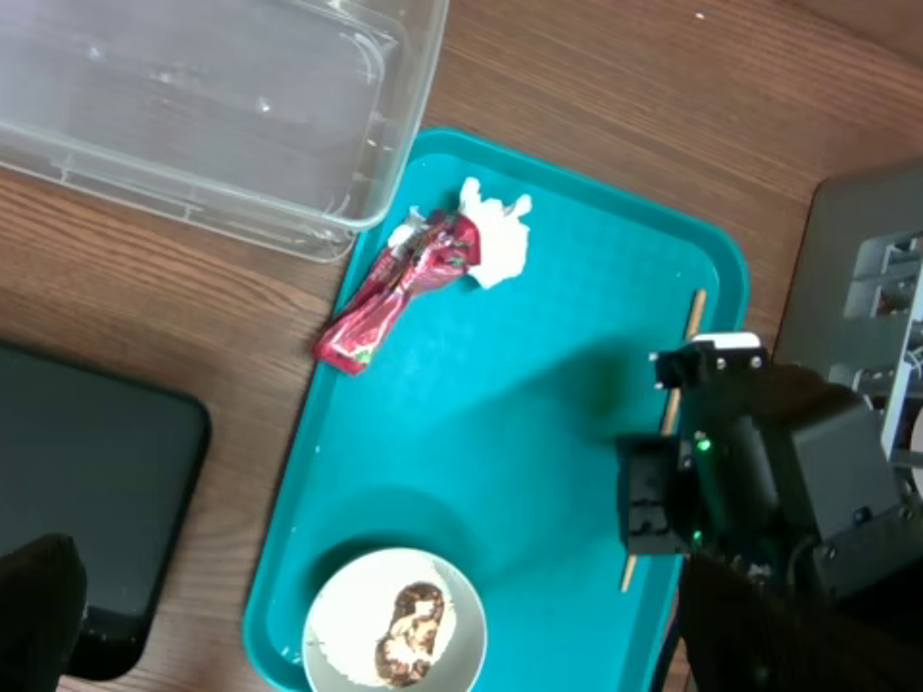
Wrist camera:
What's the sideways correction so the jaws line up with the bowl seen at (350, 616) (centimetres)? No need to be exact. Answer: 2 cm left
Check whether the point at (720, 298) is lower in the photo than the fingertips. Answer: no
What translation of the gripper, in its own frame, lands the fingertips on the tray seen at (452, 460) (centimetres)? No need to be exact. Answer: 5 cm right, 20 cm down, 31 cm forward
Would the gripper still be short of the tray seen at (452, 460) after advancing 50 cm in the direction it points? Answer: no
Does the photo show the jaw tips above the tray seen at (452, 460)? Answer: no
